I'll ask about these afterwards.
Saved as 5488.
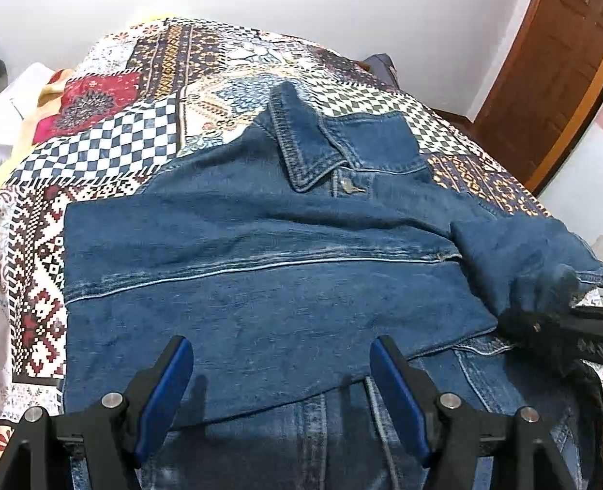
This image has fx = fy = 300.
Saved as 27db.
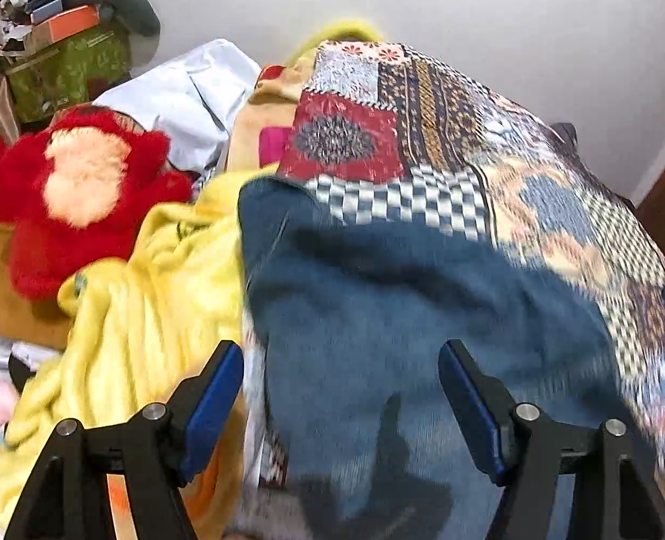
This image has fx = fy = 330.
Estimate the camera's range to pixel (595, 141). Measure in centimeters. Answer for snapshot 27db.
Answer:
132.8 centimetres
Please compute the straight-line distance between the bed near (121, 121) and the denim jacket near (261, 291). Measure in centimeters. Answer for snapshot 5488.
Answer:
27.9 centimetres
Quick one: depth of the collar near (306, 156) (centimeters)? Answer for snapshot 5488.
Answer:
25.0 centimetres
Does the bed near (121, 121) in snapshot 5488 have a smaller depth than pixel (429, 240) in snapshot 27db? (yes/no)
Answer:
No
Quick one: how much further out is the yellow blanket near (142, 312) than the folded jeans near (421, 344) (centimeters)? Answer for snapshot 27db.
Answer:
3.5 centimetres
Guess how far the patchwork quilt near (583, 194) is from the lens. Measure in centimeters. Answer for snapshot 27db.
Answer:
40.8 centimetres
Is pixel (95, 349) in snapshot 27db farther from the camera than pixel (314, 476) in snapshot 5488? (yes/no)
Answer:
Yes
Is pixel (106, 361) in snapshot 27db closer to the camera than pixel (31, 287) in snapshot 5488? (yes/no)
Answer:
Yes
